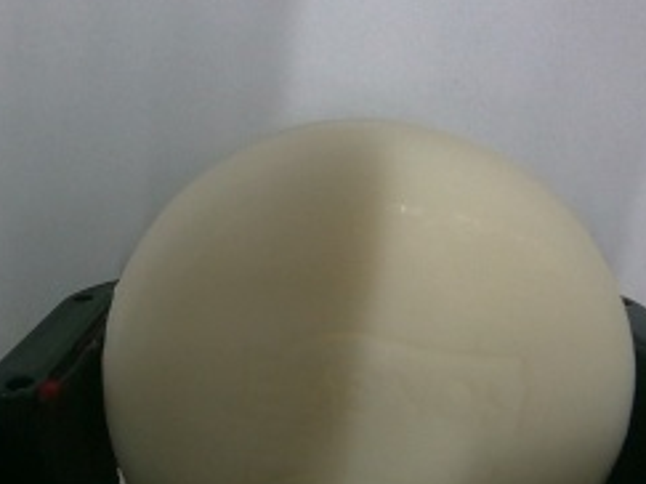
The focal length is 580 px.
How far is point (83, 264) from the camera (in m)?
0.102
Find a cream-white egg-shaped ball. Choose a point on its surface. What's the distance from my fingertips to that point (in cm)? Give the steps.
Where the fingertips would meet: at (339, 339), depth: about 11.4 cm
Cream-white egg-shaped ball: at (370, 357), depth: about 6.3 cm
Ahead = object depth - fingertip depth = 6.3 - 11.4 = -5.1 cm
Right of the fingertips: about -0.1 cm
Down from the fingertips: about -0.1 cm
Total distance = sqrt(ahead^2 + right^2 + down^2) = sqrt((-5.1)^2 + (-0.1)^2 + (-0.1)^2) = 5.1 cm
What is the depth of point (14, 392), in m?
0.066
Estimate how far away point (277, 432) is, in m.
0.066
